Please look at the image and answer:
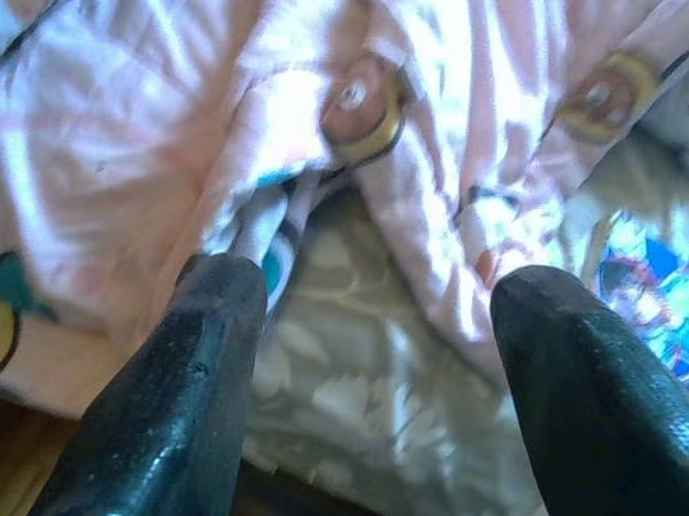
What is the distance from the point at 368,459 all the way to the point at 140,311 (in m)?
0.171

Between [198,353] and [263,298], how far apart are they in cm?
3.4

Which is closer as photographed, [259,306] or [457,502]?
[259,306]

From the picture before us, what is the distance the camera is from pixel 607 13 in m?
0.348

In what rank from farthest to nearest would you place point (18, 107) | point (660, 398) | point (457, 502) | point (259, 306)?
point (457, 502), point (18, 107), point (259, 306), point (660, 398)

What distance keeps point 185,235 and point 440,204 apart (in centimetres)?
14.5

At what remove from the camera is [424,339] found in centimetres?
30.9

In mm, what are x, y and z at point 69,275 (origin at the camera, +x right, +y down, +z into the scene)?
(-150, 10, 279)

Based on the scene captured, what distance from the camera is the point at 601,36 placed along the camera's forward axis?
0.349 metres

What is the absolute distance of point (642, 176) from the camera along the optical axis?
1.326ft

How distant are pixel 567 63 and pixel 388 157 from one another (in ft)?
0.582

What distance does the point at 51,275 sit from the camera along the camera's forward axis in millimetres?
279

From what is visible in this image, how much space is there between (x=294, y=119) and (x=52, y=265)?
155mm

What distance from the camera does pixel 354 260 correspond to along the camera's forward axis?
0.308 m

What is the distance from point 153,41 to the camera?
0.312 metres

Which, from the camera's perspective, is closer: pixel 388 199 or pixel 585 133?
pixel 388 199

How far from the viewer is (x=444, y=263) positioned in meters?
0.301

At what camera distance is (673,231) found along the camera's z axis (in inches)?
15.51

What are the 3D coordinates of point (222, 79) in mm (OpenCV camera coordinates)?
(-73, -106, 306)

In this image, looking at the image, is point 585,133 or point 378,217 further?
point 585,133

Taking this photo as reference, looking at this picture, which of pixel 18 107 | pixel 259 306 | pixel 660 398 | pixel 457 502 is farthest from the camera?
pixel 457 502

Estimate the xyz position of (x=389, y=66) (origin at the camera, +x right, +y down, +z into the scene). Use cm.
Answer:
(2.2, -9.6, 25.8)

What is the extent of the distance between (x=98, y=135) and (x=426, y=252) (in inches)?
7.70
